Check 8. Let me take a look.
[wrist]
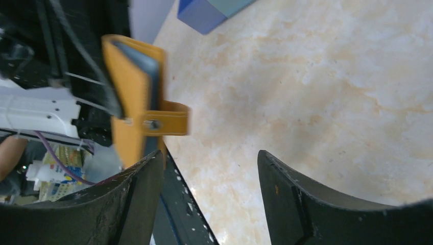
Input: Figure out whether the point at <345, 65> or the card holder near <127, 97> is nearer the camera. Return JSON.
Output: {"answer": "card holder near <127, 97>"}
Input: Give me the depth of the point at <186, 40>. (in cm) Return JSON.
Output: {"answer_cm": 53.2}
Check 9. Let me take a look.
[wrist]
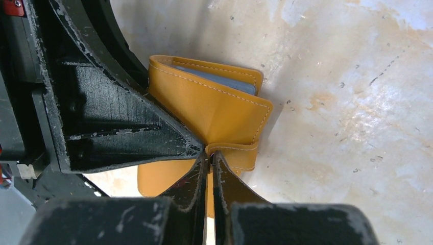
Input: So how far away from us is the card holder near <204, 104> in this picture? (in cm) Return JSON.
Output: {"answer_cm": 12.9}
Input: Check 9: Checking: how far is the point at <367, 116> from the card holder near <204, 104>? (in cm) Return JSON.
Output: {"answer_cm": 9.5}
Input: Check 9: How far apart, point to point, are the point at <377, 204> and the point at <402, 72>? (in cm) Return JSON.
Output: {"answer_cm": 8.3}
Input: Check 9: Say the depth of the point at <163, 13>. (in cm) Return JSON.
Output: {"answer_cm": 15.7}
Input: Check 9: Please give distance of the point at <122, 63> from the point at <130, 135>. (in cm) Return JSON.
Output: {"answer_cm": 4.7}
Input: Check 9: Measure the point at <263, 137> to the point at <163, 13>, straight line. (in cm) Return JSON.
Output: {"answer_cm": 11.4}
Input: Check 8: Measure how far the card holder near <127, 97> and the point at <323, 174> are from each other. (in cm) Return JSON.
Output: {"answer_cm": 20.5}
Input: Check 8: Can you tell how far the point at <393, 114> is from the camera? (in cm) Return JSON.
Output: {"answer_cm": 20.3}
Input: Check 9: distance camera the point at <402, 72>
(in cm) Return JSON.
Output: {"answer_cm": 11.4}
